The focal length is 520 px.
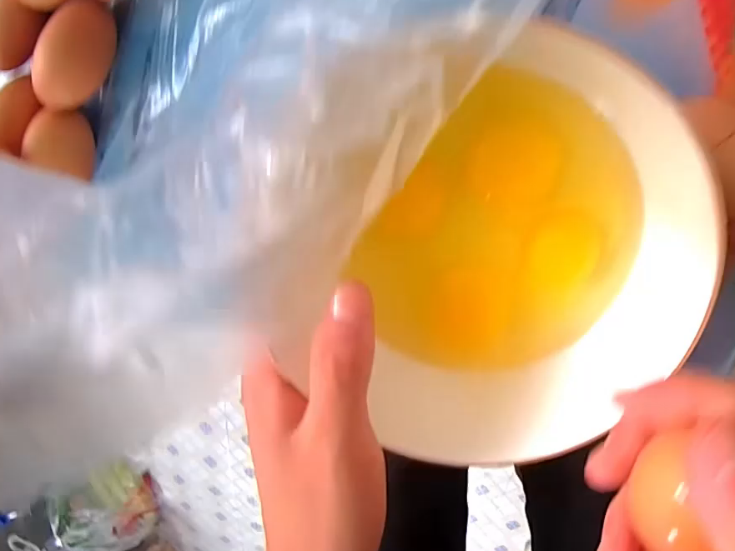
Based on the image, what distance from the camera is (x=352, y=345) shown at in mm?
165

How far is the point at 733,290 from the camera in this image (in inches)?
8.20

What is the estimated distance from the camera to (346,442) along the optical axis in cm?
15.8

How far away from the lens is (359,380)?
0.164 meters

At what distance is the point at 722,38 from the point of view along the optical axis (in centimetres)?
16.8

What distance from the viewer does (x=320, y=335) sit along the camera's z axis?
0.170 m

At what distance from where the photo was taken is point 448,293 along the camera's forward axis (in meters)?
0.203

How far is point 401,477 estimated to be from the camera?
36.0 centimetres
